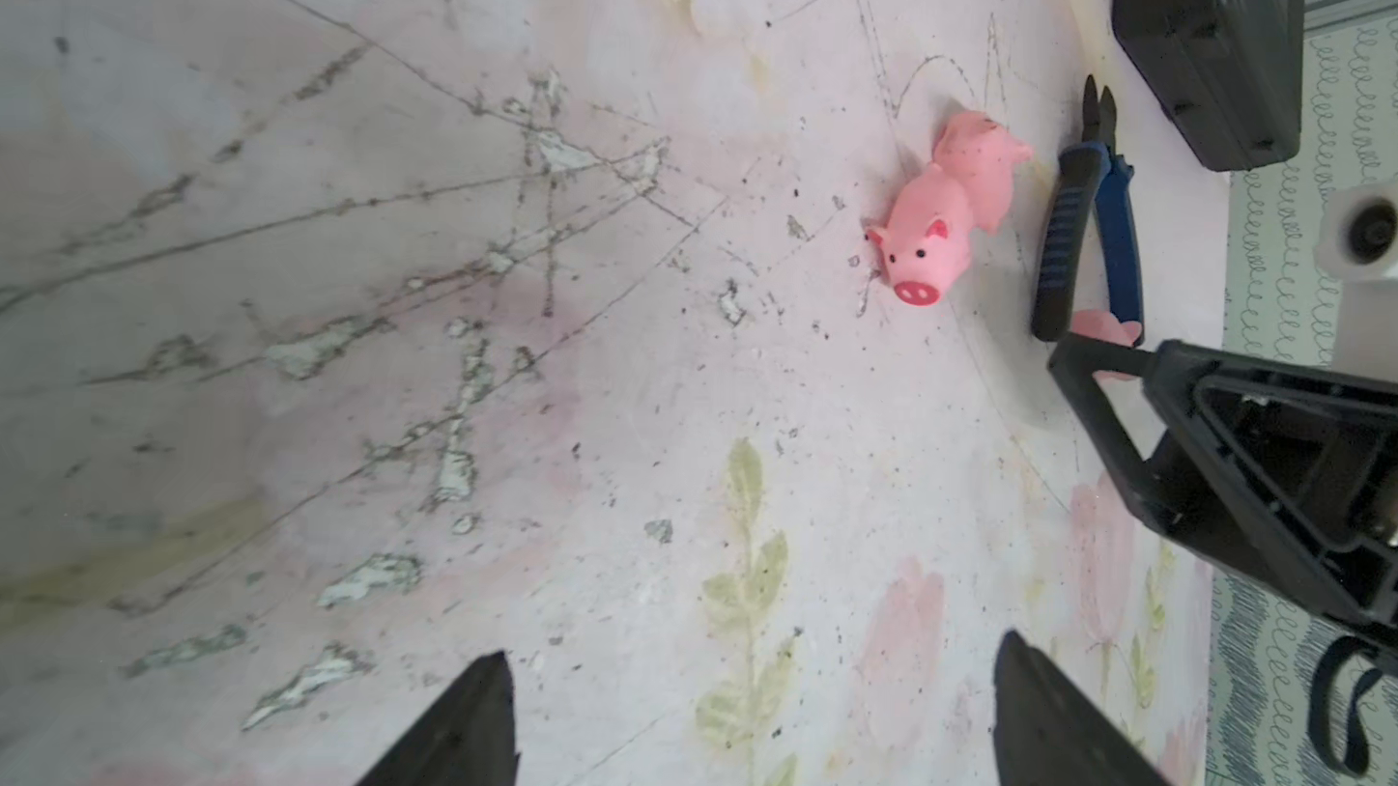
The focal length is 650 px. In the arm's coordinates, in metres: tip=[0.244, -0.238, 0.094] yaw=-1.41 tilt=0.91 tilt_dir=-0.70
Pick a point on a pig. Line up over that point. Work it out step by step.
Pig: pixel (955, 199)
Where the gripper would land: (519, 570)
Error right in the picture ≈ 0.142 m
Error up in the picture ≈ 0.102 m
Picture right, in the arm's axes = (cos(yaw), sin(yaw)) = (cos(-1.41), sin(-1.41)) = (0.160, -0.987)
Picture up, in the arm's axes = (-sin(yaw), cos(yaw)) = (0.987, 0.160)
Move = error right · picture right + error up · picture up = 0.142 · (0.160, -0.987) + 0.102 · (0.987, 0.160) = (0.123, -0.124) m
Goal = tip + move = (0.244, -0.238) + (0.123, -0.124) = (0.367, -0.362) m
Length of the move = √(0.123² + (-0.124)²) = 0.175 m
Lined up already (within 0.02 m)? 0.175 ≥ 0.02, so no
